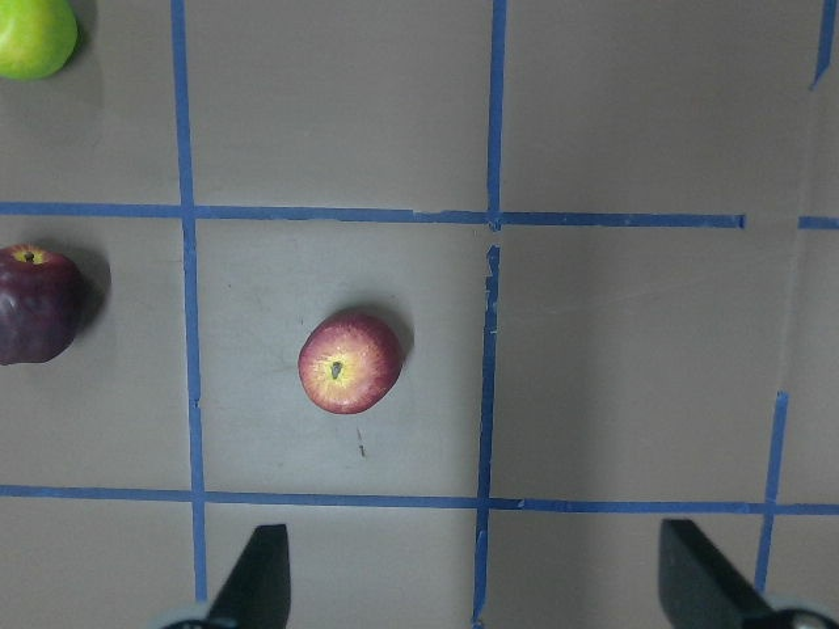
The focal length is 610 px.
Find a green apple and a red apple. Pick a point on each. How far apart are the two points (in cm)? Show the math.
Green apple: at (39, 32), depth ≈ 41.6 cm
Red apple: at (350, 357), depth ≈ 43.0 cm
Difference in the image plane ≈ 30.9 cm
Depth difference = 43.0 - 41.6 = 1.4 cm
Straight-line distance = √(difference in the image plane² + depth difference²) = √(30.9² + 1.4²) = 30.9 cm
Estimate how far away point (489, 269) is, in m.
0.48
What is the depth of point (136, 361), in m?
0.50
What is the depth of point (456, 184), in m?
0.47
